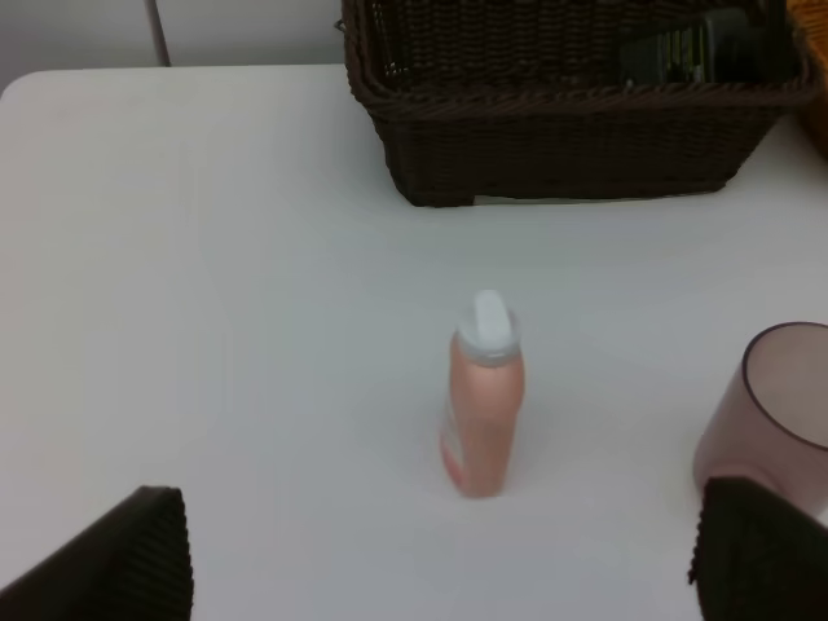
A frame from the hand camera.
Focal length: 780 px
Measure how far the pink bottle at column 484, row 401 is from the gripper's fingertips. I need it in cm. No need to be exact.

22

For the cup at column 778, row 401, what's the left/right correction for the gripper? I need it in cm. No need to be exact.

17 right

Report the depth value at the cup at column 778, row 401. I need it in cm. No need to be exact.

38

